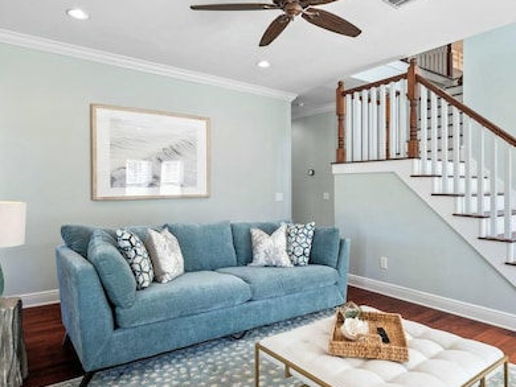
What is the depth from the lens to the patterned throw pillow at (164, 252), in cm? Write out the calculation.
Edge pixels: (153, 229), (168, 282)
Real size across the view ≈ 40.6 cm
Size in pixels = √((168 - 153)² + (282 - 229)²) = 55 px
Focal length ≈ 370 px
Distance from the camera = focal length · real size / size in pixels = 370 · 40.6 / 55 = 273.1 cm
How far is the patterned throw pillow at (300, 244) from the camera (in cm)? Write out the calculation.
Edge pixels: (300, 223), (300, 266)
Real size across the view ≈ 38.9 cm
Size in pixels = 266 - 223 = 43 px
Distance from the camera = focal length · real size / size in pixels = 370 · 38.9 / 43 = 334.7 cm
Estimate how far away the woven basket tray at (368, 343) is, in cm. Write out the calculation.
Edge pixels: (328, 340), (408, 348)
Real size across the view ≈ 35.9 cm
Size in pixels = √((408 - 328)² + (348 - 340)²) = 80 px
Distance from the camera = focal length · real size / size in pixels = 370 · 35.9 / 80 = 166.0 cm
